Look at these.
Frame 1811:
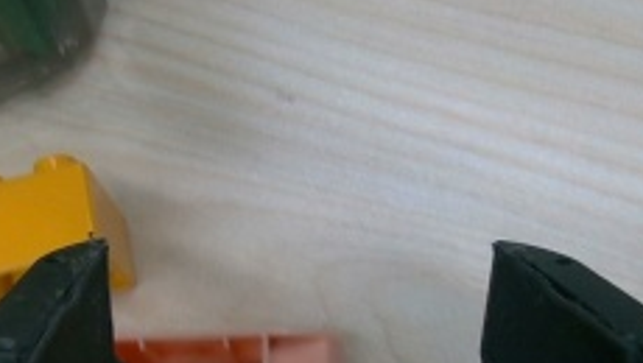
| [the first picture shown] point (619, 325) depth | 0.074 metres |
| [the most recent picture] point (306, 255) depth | 0.143 metres |
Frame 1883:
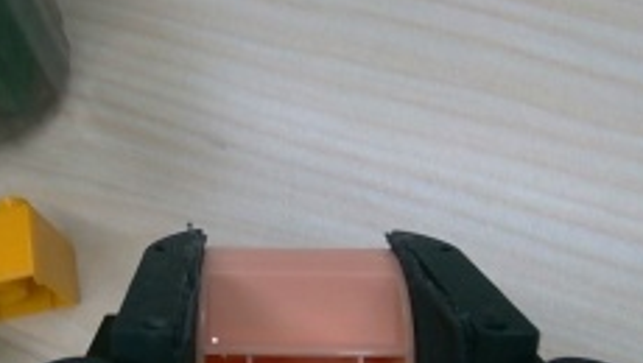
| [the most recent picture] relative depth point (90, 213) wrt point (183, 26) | -0.029 metres |
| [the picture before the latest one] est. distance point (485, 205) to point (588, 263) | 0.026 metres |
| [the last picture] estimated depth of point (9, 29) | 0.151 metres |
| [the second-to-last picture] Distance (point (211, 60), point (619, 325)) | 0.119 metres |
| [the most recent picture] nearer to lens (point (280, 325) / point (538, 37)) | Point (280, 325) |
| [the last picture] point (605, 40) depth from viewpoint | 0.205 metres |
